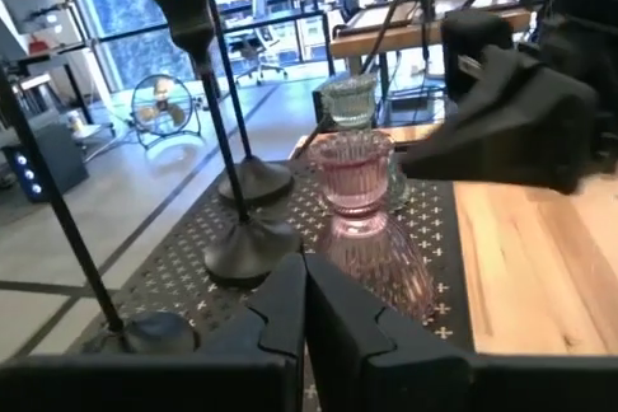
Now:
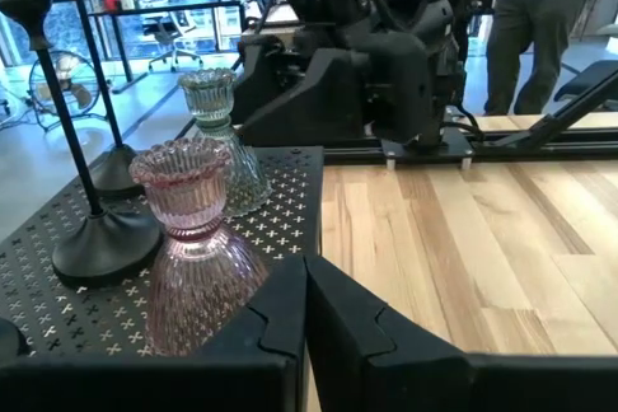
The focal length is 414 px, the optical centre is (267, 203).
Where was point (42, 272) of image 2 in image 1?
[196, 274]
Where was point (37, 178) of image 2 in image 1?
[140, 192]
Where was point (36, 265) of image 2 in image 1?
[189, 267]
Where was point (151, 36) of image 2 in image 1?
[237, 53]
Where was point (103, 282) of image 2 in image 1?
[251, 284]
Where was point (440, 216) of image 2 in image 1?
[576, 219]
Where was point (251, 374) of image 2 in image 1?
on the gripper
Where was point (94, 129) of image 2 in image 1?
[189, 144]
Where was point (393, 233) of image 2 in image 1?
[521, 237]
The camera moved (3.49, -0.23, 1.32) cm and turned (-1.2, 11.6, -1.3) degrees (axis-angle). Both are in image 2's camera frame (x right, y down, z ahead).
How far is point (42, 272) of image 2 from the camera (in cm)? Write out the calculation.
Same point in image 1: (196, 274)
Lens distortion: small
Corrected for the turn = (196, 274) rotated by (1.2, -11.6, 1.3) degrees = (104, 266)
Shift in x = 104 - 42 = 62 px
Pixels from centre = 104 - 267 = -163 px
Depth = (focal length * move right - pixels from centre * move ahead) / shift = (414 * 3.49 - (-163) * 1.32) / 62 = (1444.86 - (-215.16)) / 62 = 1660.02 / 62 = 26.8 cm
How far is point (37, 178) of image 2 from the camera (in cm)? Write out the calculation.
Same point in image 1: (140, 192)
Lens distortion: small
Corrected for the turn = (140, 192) rotated by (1.2, -11.6, 1.3) degrees = (41, 178)
Shift in x = 41 - 37 = 4 px, too small to triangulate
Depth ≈ 272.9 cm
